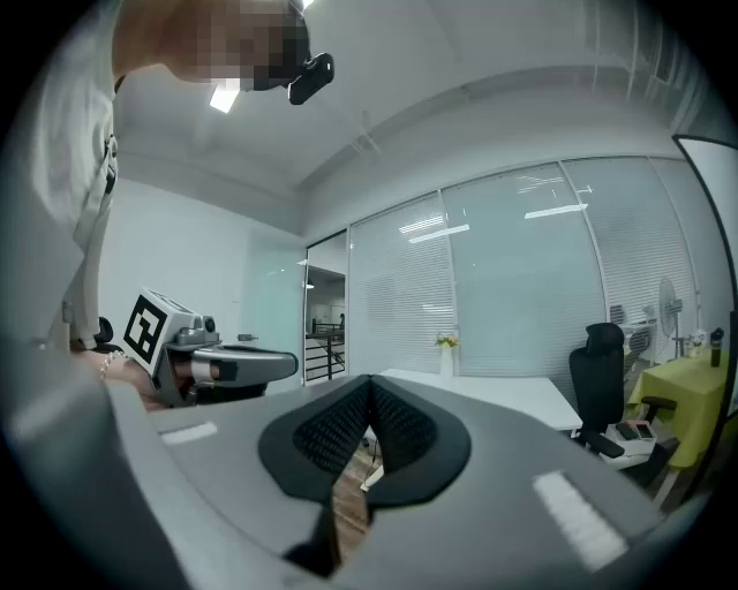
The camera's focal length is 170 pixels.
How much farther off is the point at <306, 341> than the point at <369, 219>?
0.64 m
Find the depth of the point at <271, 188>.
2.27 m
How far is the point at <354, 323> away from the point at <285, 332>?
1.06 m
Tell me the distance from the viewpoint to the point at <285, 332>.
2.17 m
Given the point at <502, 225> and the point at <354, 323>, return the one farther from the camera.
the point at <354, 323>
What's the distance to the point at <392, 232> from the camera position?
1.68 m
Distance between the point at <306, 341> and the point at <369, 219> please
1.97 m
